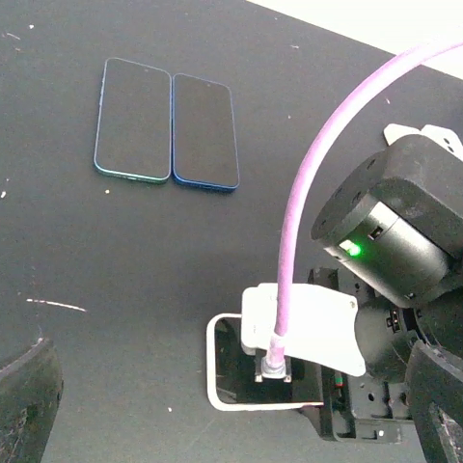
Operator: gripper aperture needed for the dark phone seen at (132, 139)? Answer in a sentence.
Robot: Side to side, the width of the dark phone seen at (132, 139) is about 2.8 inches.
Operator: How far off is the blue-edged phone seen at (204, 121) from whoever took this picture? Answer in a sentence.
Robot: From the viewpoint of this photo, the blue-edged phone seen at (204, 121) is 16.4 inches away.
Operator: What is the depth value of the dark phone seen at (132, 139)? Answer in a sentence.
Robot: Measured from the camera, the dark phone seen at (132, 139) is 14.5 inches away.
